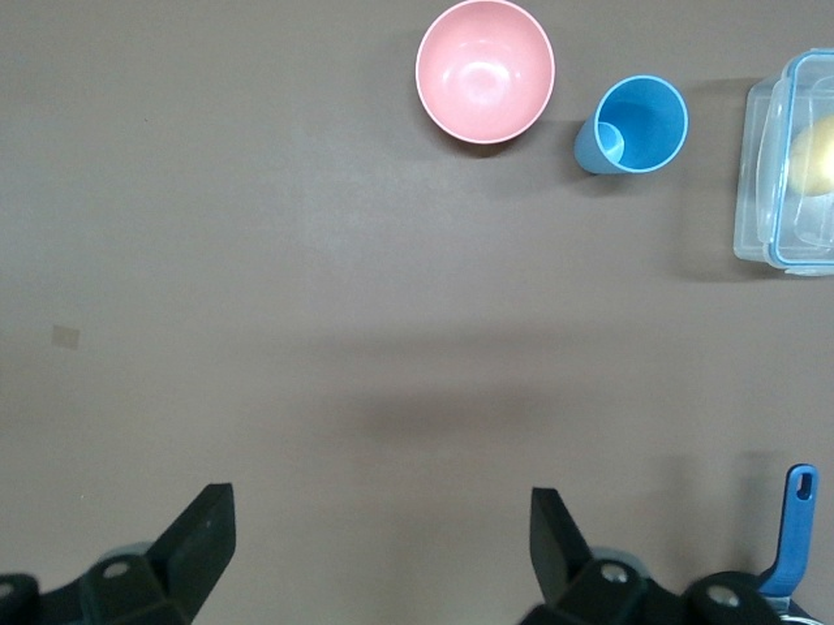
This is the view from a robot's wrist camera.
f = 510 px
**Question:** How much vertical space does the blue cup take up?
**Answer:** approx. 10.5 centimetres

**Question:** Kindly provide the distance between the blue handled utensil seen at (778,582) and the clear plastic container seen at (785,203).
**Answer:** approx. 39.8 centimetres

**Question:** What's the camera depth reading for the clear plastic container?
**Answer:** approx. 51.3 centimetres

